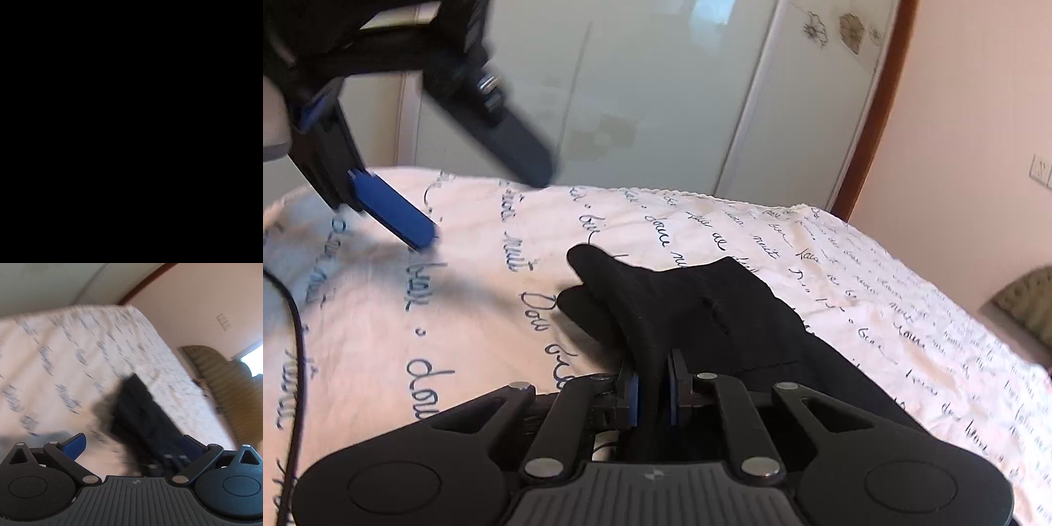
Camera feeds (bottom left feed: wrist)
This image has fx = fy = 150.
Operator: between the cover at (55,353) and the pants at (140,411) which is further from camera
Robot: The more distant is the pants.
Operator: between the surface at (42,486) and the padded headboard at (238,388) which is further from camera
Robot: The more distant is the padded headboard at (238,388).
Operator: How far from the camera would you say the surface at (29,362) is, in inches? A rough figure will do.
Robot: I'd say 6 inches.
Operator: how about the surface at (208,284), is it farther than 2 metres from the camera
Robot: No.
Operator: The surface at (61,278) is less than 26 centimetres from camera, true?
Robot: No.
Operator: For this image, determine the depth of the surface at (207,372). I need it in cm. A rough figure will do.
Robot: That's 147 centimetres.
